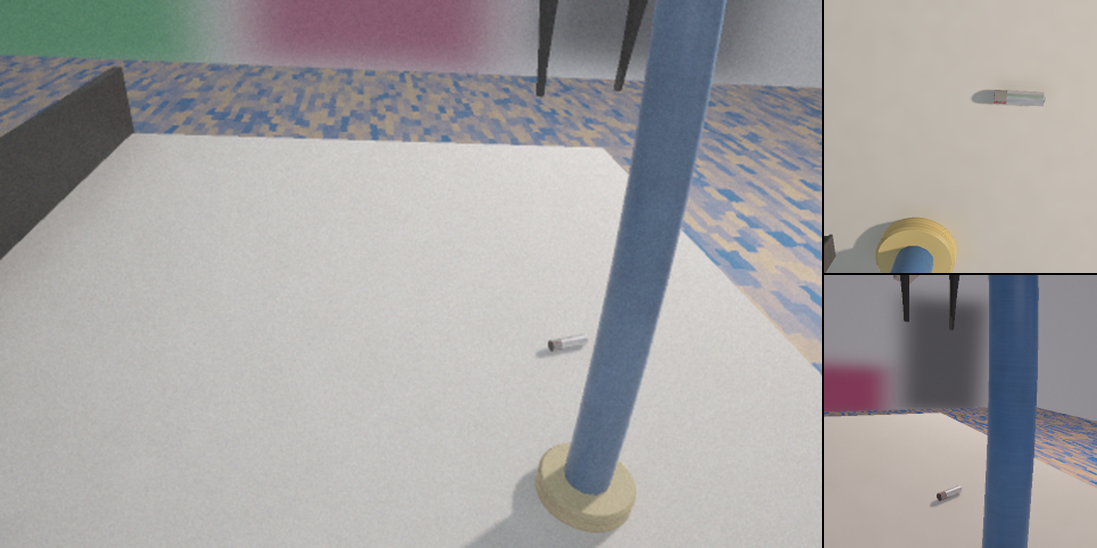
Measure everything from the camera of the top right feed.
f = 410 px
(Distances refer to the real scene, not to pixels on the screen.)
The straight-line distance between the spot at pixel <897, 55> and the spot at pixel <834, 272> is 28.5 centimeters.
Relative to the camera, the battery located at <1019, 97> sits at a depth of 39.7 centimeters.
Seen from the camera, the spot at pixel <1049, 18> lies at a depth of 37.5 centimeters.
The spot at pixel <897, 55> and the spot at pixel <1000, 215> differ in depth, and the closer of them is the spot at pixel <897, 55>.
